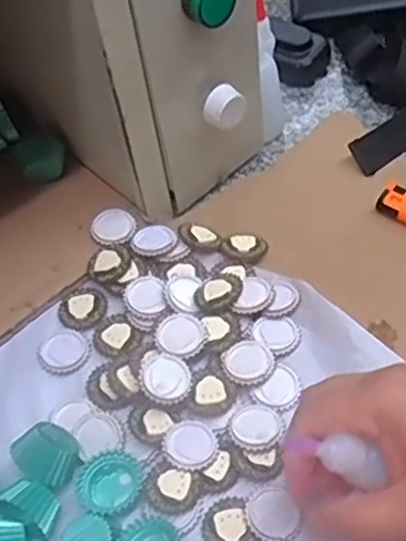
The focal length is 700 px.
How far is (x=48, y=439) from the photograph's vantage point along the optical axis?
13.71 inches

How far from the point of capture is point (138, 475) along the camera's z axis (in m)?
0.352

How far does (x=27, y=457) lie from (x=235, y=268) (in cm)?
16.0

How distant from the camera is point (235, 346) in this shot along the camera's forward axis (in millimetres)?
383

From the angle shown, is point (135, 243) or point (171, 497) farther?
point (135, 243)

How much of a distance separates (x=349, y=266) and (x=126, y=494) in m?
0.190

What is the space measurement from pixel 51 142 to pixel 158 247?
0.111 m

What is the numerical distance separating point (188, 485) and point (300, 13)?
407 mm

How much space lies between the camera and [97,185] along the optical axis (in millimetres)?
474

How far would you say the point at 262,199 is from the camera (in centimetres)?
47.0

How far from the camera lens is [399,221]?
1.467 ft

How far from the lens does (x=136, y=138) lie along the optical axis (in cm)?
40.9

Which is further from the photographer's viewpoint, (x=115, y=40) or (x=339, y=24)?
(x=339, y=24)

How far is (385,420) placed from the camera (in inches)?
10.77

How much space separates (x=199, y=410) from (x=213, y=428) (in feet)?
0.040

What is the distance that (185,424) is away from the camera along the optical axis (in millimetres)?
363

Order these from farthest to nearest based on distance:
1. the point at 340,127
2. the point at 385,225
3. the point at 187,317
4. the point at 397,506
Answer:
1. the point at 340,127
2. the point at 385,225
3. the point at 187,317
4. the point at 397,506

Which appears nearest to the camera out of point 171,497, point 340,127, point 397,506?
point 397,506

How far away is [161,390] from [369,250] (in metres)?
0.162

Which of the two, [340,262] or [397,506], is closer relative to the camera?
[397,506]

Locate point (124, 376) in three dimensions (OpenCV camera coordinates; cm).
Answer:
(-4.2, 5.8, 38.1)

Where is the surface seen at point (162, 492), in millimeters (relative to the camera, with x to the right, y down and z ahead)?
(-20, 109, 341)

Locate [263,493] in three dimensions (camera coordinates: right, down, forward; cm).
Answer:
(3.0, 11.0, 33.9)
